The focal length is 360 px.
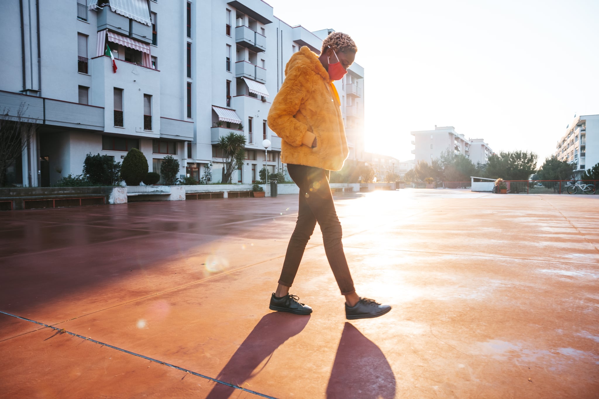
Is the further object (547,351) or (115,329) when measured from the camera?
(115,329)

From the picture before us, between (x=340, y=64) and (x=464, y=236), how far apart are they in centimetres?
374

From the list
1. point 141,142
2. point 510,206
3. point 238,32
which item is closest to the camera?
point 510,206

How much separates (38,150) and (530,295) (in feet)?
70.0

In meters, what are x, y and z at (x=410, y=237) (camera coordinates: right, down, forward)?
(1.55, 0.53, 5.09)

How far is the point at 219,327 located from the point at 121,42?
22.0m

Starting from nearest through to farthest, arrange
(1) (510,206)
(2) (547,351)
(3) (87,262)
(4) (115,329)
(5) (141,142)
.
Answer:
(2) (547,351) → (4) (115,329) → (3) (87,262) → (1) (510,206) → (5) (141,142)

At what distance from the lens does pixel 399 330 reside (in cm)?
193

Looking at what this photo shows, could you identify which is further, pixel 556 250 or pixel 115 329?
pixel 556 250

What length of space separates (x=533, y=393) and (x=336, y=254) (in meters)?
1.16

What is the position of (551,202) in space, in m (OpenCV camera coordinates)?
(9.89, 0.13, 14.22)

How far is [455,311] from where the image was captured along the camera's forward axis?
7.16 feet

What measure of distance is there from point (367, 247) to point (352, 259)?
70 cm

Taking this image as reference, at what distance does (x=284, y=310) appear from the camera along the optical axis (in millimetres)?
2236

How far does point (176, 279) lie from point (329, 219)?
1495 mm

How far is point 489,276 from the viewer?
2.94 meters

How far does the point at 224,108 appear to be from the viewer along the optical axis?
1060 inches

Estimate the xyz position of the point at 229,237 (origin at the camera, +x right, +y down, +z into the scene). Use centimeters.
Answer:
(-100, 54, 520)

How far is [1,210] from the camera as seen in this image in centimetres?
1109

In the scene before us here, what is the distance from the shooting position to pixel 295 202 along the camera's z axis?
14406mm

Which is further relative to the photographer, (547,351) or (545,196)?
(545,196)

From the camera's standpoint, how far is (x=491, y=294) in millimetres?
2484

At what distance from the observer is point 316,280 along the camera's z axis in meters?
2.91
